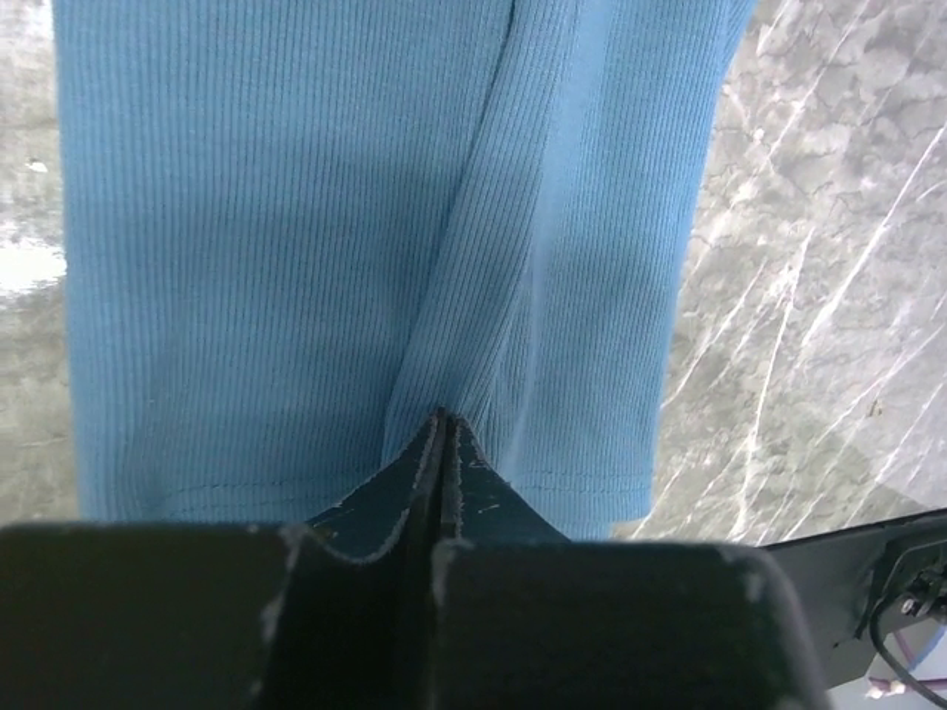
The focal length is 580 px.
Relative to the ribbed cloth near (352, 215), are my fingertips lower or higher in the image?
lower

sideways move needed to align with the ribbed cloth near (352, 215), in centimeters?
left: 2.2

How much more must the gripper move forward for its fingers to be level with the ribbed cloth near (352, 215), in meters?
0.029

